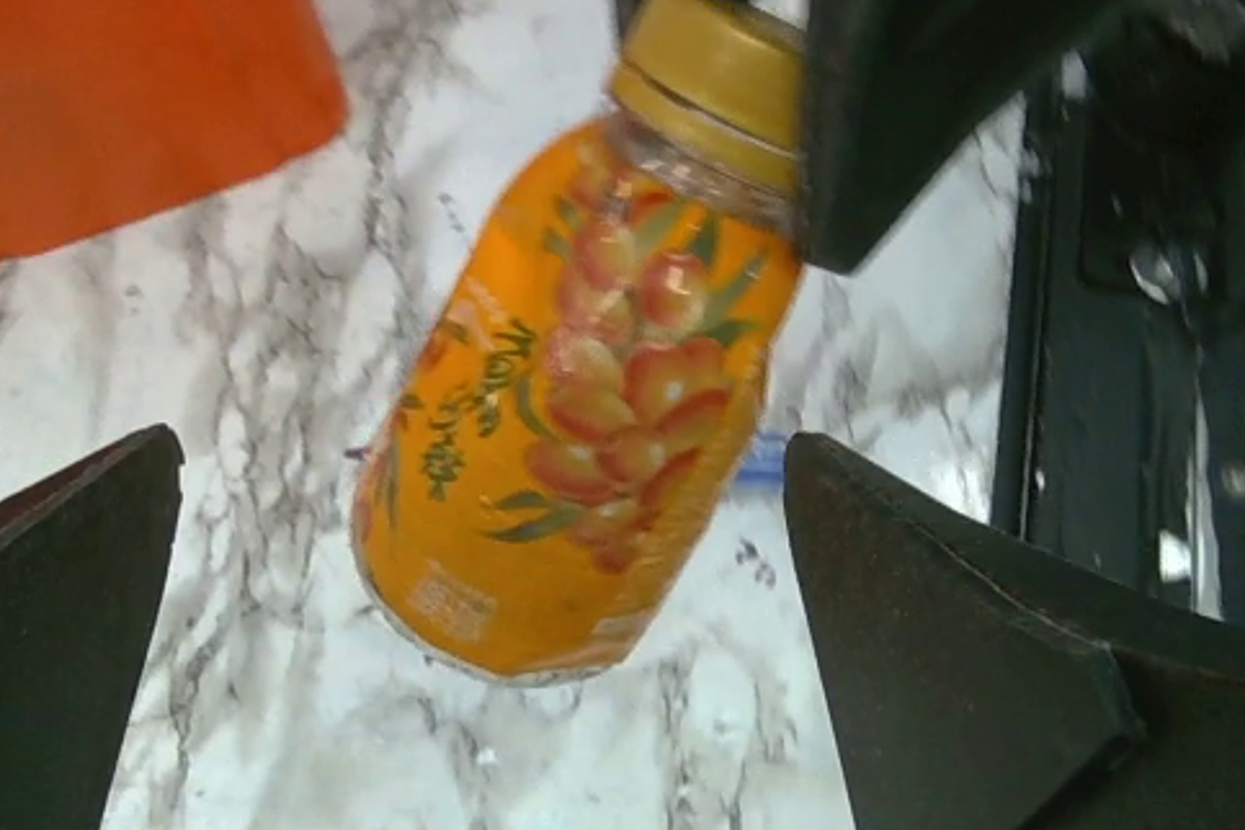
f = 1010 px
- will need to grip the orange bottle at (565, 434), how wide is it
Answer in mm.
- 54 mm
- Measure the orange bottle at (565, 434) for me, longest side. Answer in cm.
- 11 cm
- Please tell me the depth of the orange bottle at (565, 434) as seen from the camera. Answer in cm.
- 15 cm
